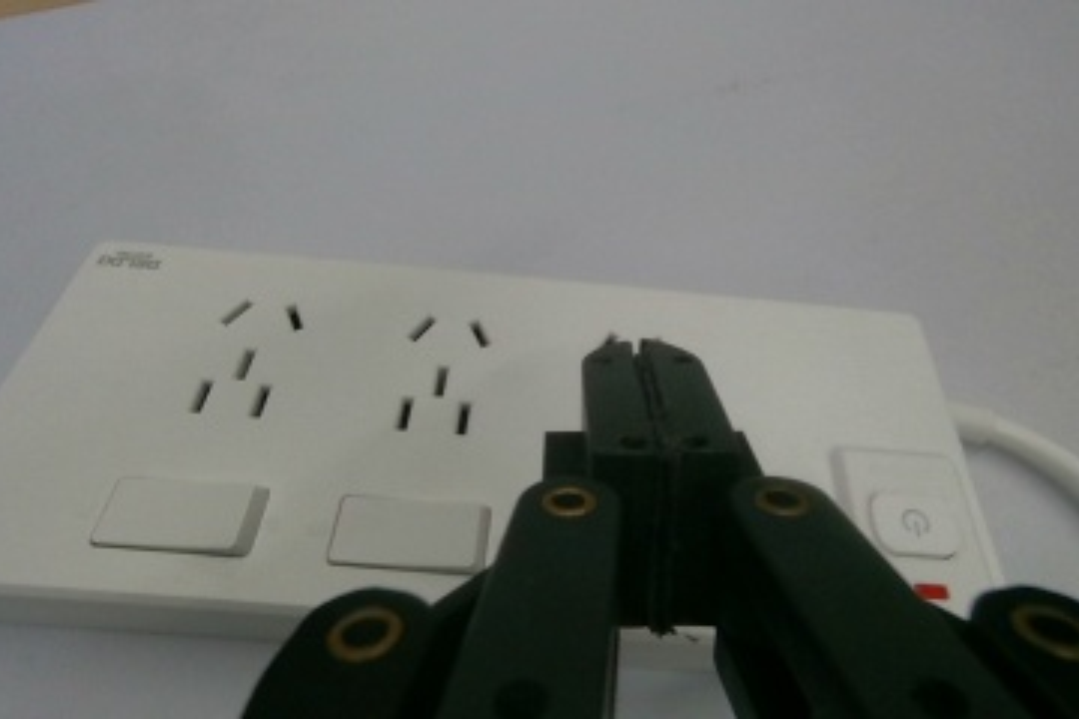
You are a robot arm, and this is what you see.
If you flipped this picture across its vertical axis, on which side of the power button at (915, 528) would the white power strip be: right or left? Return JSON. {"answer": "right"}
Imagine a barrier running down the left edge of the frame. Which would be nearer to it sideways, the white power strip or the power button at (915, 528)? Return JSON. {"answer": "the white power strip"}
